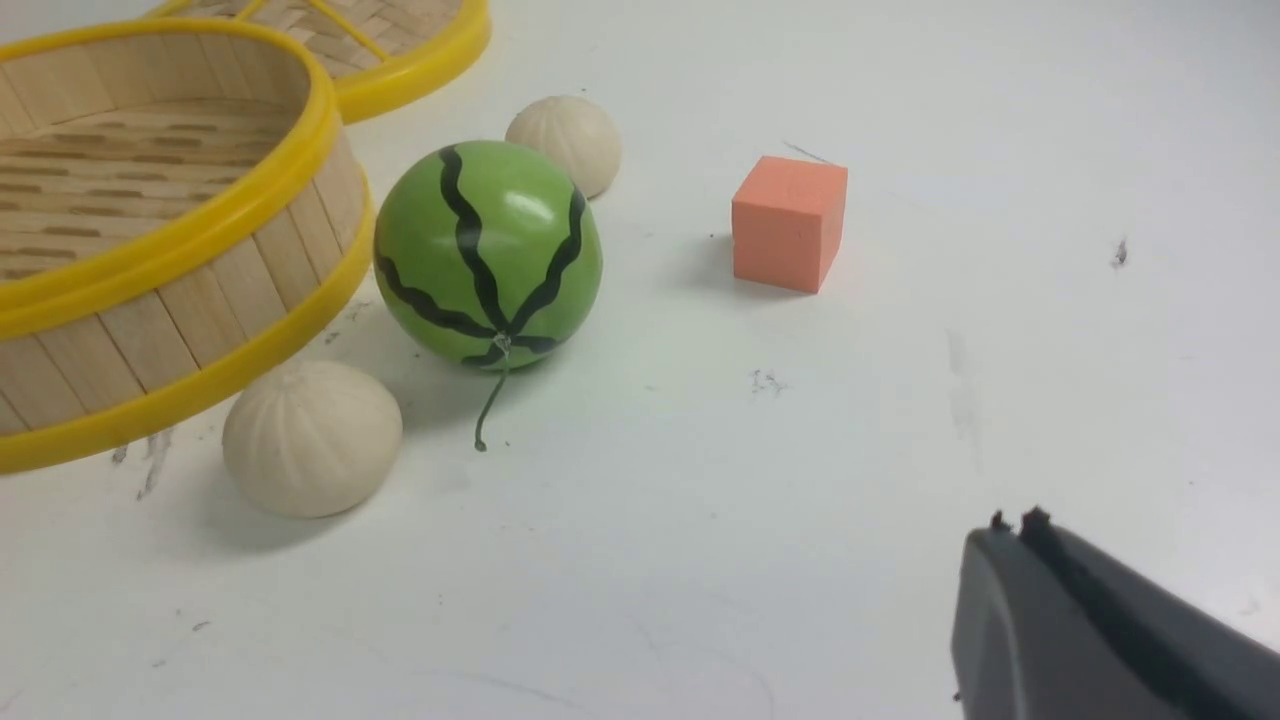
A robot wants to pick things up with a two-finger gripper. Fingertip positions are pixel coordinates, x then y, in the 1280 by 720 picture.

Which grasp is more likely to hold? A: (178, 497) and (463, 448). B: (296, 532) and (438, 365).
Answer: A

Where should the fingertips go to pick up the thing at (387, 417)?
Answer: [[205, 477], [443, 435]]

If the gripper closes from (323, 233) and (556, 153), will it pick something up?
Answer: No

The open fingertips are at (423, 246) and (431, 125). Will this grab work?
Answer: No

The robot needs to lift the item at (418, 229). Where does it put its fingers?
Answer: [[361, 257], [617, 246]]

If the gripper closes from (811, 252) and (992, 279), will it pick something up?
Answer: No

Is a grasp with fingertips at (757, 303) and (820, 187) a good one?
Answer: Yes

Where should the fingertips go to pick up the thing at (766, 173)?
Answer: [[722, 228], [864, 253]]

